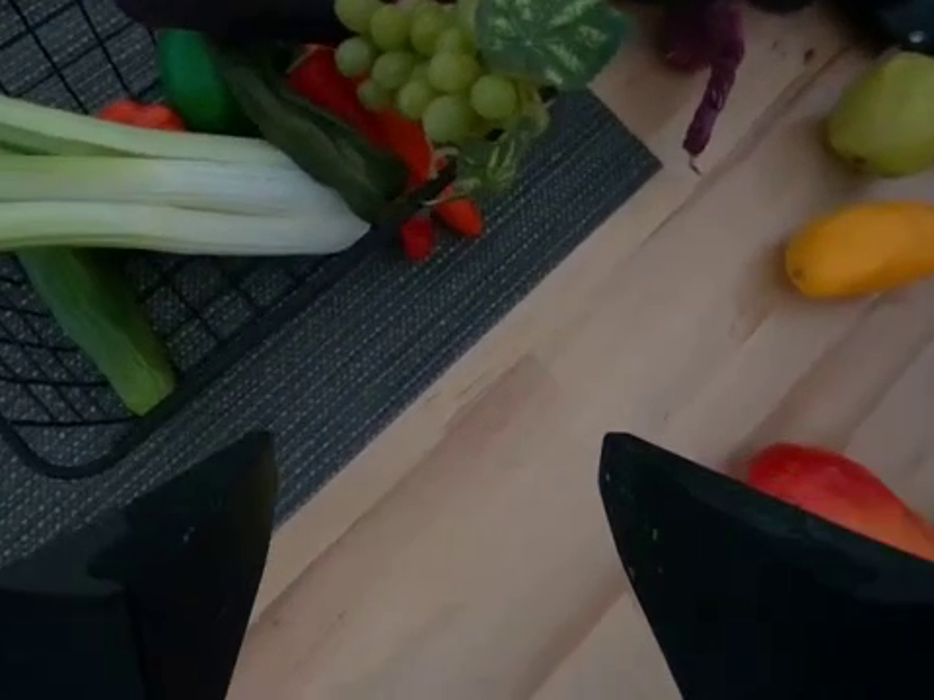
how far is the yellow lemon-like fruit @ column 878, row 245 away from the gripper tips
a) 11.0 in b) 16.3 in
b

